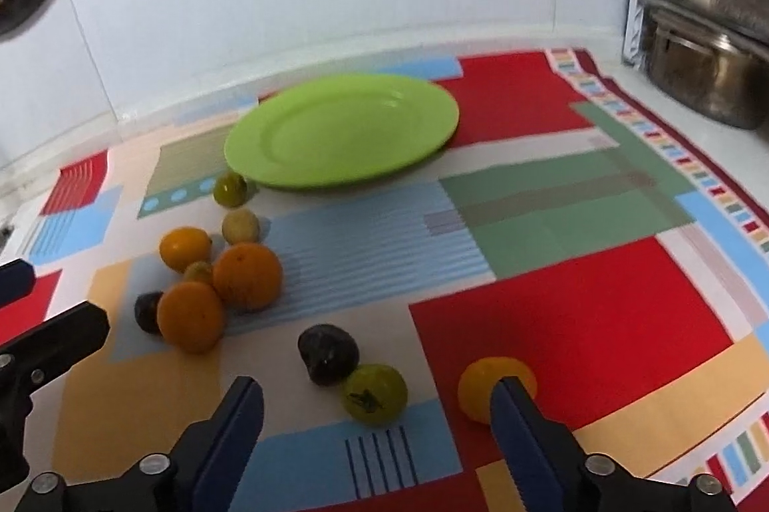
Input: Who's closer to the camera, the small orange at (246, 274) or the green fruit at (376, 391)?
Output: the green fruit
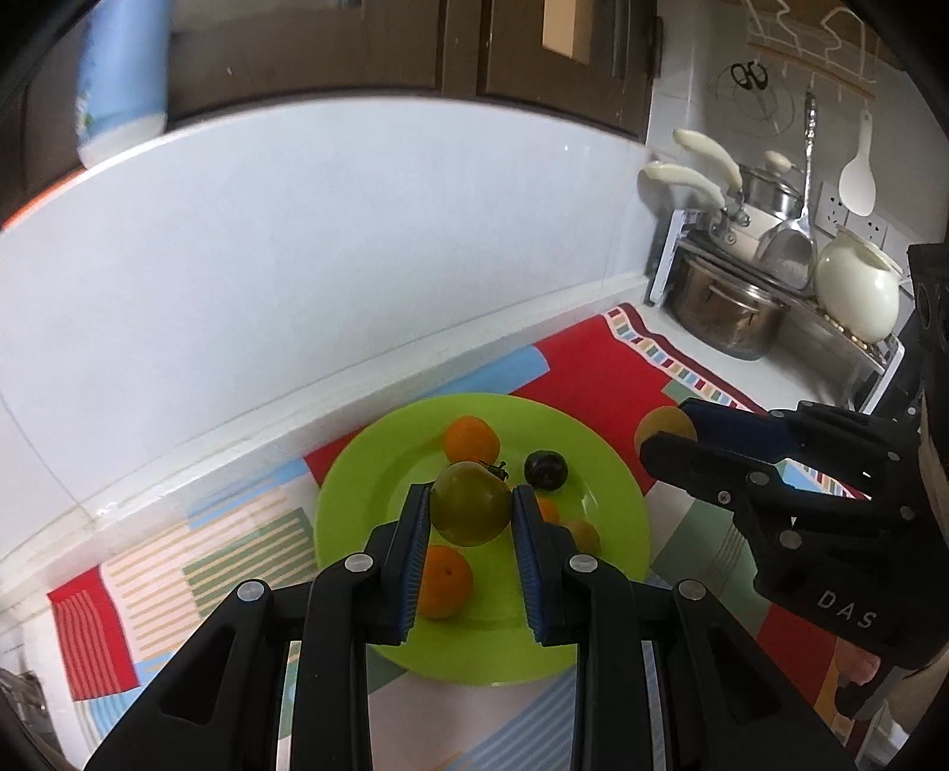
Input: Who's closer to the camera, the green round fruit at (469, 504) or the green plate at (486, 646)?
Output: the green round fruit
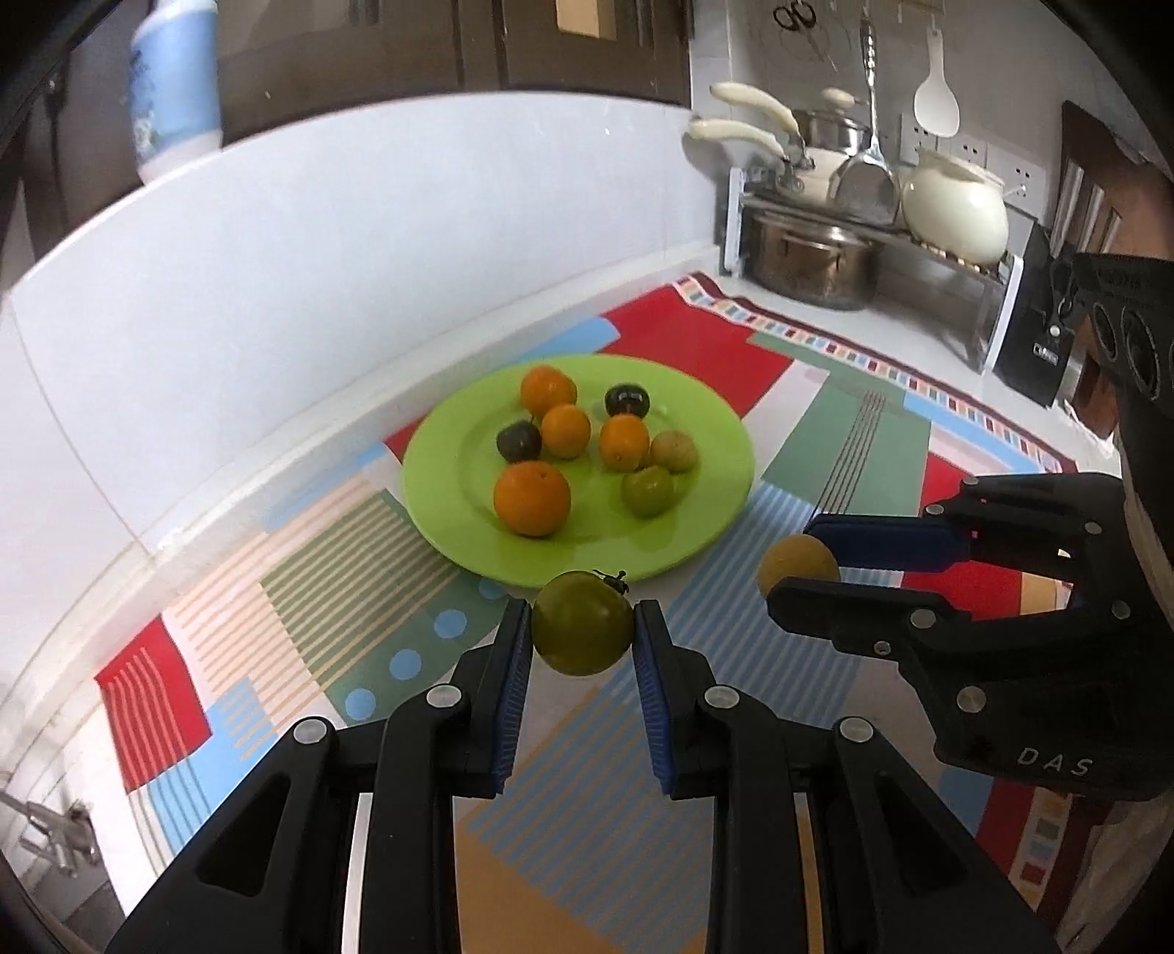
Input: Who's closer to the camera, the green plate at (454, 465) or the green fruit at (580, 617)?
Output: the green fruit
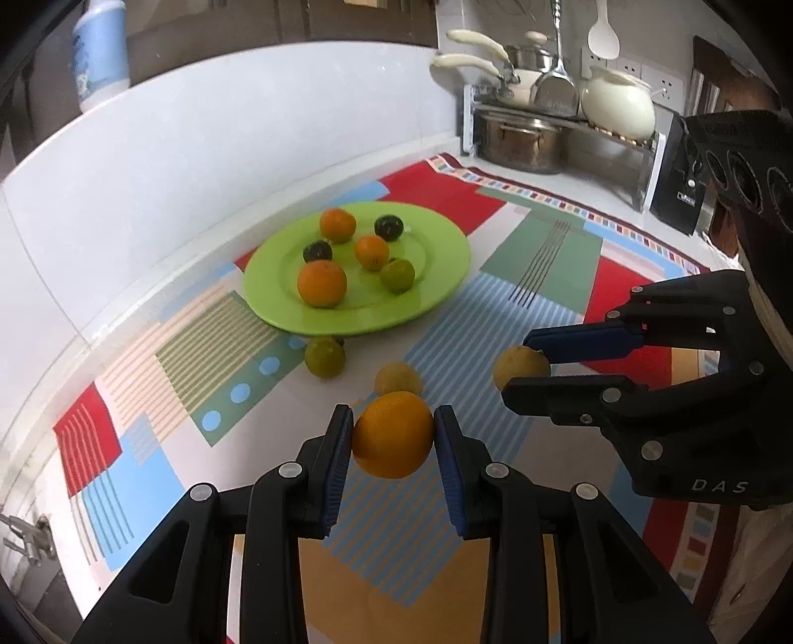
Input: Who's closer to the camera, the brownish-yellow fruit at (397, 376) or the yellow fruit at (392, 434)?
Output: the yellow fruit
